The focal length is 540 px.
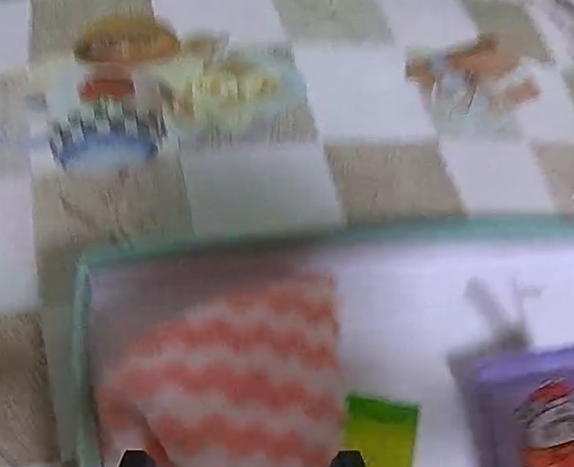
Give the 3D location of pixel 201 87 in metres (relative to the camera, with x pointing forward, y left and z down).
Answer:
(0.253, 0.040, -0.072)

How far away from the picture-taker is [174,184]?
22.8cm

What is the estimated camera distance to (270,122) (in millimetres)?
253

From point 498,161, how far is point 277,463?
0.211 m

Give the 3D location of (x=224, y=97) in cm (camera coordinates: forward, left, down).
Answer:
(25.3, 2.9, -6.6)

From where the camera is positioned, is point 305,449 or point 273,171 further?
point 273,171

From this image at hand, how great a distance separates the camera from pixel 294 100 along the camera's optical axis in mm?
262

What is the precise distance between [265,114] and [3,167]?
123mm

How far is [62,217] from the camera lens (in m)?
0.210

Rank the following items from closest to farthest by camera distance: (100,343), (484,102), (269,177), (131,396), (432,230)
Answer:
(131,396) → (100,343) → (432,230) → (269,177) → (484,102)

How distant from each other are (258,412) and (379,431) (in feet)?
0.167

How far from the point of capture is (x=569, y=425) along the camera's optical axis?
189mm

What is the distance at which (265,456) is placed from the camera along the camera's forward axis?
0.142 m

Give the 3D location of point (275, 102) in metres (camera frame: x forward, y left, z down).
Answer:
(0.258, 0.005, -0.064)

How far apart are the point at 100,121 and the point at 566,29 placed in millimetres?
354

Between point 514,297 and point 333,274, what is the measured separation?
94mm

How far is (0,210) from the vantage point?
20.5 cm

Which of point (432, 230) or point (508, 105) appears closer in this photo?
point (432, 230)

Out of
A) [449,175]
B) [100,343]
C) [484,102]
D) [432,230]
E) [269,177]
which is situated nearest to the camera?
[100,343]

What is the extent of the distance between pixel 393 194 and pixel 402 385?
91 millimetres

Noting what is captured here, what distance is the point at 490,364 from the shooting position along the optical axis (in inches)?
8.37

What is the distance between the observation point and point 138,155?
0.230 metres

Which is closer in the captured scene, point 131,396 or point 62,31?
point 131,396
